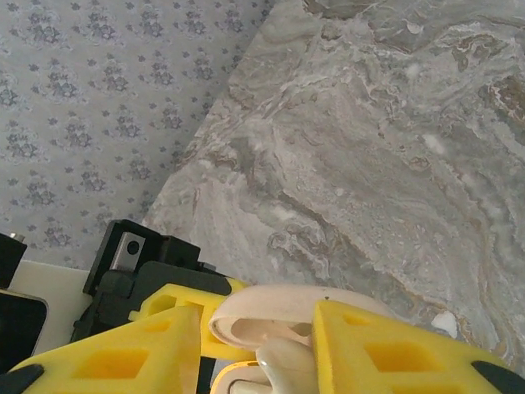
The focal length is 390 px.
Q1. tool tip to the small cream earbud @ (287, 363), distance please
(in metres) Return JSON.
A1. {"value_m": 0.015}

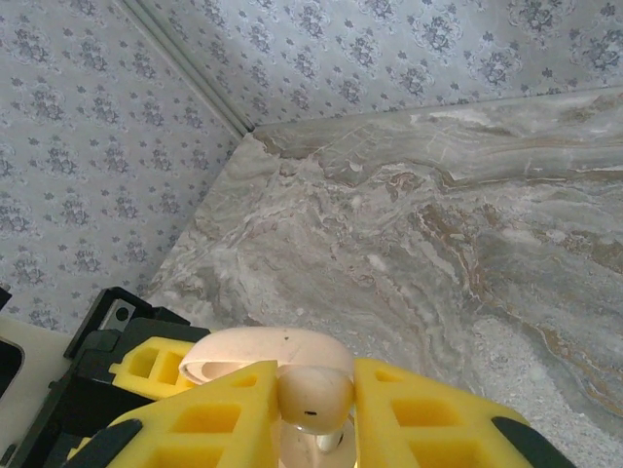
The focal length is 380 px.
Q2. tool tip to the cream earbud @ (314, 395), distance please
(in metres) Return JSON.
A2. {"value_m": 0.011}

